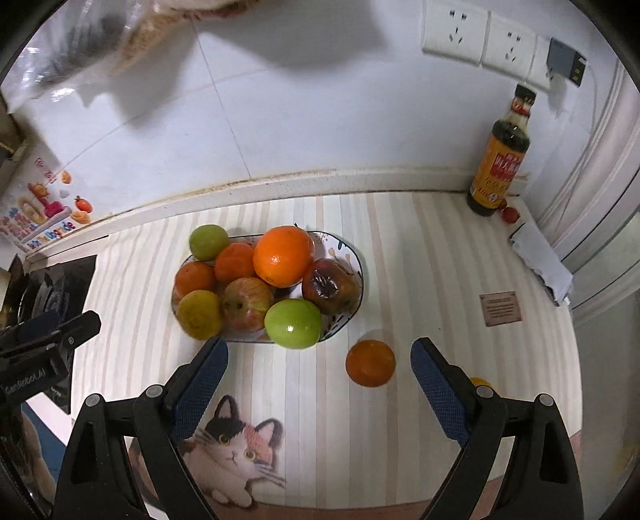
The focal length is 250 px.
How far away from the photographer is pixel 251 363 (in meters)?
0.299

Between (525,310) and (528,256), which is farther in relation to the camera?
(528,256)

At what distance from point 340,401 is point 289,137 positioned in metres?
0.363

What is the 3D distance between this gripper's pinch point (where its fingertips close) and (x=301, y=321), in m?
0.117

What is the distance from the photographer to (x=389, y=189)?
40.7 cm

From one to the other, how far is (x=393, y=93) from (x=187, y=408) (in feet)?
1.215

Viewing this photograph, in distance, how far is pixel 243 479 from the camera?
0.223m

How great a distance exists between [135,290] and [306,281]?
344 mm

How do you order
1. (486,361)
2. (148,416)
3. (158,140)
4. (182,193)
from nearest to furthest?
(148,416) → (486,361) → (158,140) → (182,193)

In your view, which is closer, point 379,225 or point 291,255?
point 291,255

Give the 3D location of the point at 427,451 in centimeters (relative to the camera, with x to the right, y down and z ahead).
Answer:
(13.3, 21.7, 22.1)

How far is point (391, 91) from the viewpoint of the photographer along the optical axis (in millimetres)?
253

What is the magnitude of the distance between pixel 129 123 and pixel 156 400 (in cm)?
40.8

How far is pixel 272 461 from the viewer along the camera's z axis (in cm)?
23.6

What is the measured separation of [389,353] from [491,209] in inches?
12.36

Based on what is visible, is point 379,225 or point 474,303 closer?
point 474,303

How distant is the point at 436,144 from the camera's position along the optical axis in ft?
1.068

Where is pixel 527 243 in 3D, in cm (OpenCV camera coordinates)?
(36.3, -5.0, 31.7)

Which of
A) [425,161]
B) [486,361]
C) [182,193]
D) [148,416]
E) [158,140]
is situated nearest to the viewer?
[148,416]

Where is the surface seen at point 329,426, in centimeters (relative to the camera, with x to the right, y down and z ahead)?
(1.4, 18.2, 25.4)

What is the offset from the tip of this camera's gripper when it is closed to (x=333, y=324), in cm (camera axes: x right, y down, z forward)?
(1.7, 2.5, 16.1)

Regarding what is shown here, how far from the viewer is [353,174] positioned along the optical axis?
0.382 metres

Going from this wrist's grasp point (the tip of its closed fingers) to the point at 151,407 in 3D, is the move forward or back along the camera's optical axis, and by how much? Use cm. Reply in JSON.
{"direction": "back", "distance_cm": 7.0}

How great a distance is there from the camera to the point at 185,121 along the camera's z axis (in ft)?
0.905

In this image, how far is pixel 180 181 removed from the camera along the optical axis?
38.2 cm

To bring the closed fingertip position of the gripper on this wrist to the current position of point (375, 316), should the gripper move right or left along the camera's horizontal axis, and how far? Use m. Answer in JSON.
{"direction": "right", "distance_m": 0.072}

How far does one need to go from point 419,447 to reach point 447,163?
0.432 m
